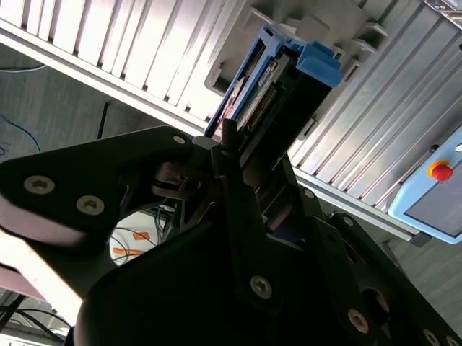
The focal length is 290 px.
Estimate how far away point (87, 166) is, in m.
0.082
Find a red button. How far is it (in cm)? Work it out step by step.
Position in the image: (442, 172)
Opposite edges: (436, 178), (448, 166)
Apparent size = √((448 - 436)² + (178 - 166)²) = 17 px
Real size ≈ 2.8 cm
Depth = focal length · real size / apparent size = 290 · 2.8 / 17 = 47.8 cm
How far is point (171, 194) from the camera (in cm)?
11.1
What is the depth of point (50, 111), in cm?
138.4
